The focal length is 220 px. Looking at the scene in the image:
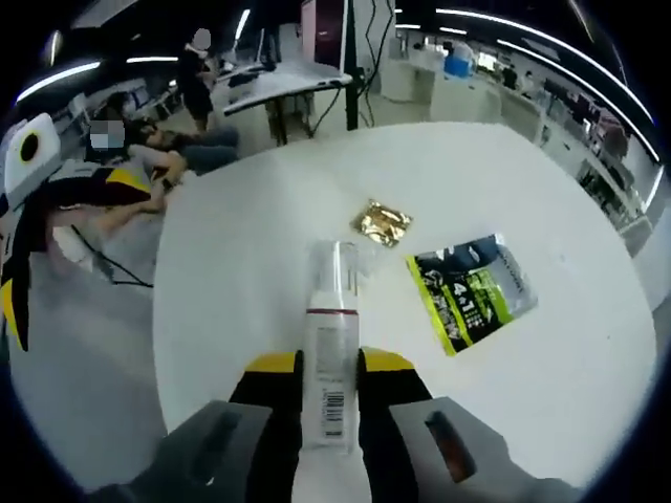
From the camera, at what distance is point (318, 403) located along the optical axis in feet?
0.293

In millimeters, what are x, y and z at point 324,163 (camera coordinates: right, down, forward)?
(-13, -160, 376)

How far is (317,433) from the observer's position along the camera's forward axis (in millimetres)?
82

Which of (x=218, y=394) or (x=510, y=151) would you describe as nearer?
(x=218, y=394)

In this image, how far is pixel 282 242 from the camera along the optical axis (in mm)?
271

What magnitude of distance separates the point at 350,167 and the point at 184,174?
75.3 centimetres

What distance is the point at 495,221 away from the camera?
27.4 centimetres

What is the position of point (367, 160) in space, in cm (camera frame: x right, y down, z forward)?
(6.5, -16.8, 37.7)

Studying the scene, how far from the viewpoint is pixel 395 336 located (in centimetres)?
19.3

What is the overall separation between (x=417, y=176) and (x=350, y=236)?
0.181 meters

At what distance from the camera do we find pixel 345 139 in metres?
0.436

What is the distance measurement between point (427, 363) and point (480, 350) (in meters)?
0.062

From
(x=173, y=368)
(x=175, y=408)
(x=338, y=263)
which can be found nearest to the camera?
(x=338, y=263)

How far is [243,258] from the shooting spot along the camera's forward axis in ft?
0.854

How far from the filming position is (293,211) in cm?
30.5

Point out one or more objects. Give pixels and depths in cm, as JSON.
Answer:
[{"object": "black-and-green pouch", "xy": [472, 291], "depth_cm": 21.0}, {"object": "white pump bottle", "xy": [329, 362], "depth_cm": 10.0}, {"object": "white table", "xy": [241, 272], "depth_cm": 24.7}, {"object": "gold sachet", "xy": [381, 222], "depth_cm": 27.9}]

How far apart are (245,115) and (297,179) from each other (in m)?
1.498

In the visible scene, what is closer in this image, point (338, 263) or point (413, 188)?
point (338, 263)
